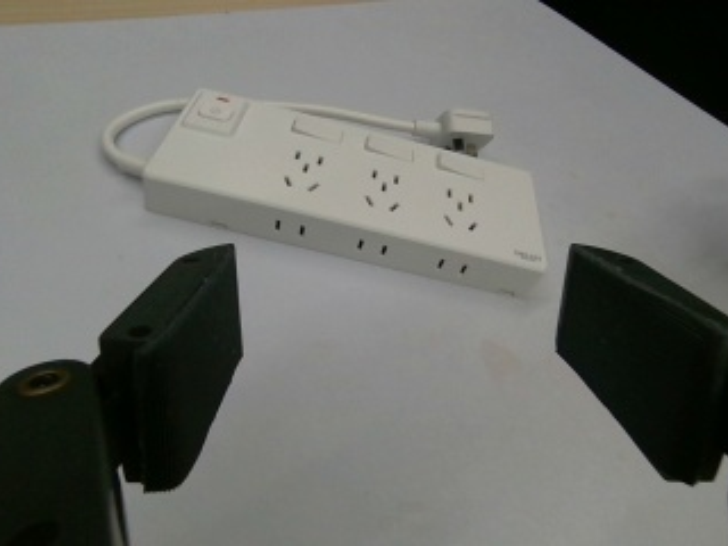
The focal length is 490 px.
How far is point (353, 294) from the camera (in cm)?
24.6
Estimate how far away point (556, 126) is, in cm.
40.0
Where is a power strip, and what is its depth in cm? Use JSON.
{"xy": [267, 171], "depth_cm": 25.8}
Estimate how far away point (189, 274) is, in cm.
9.2
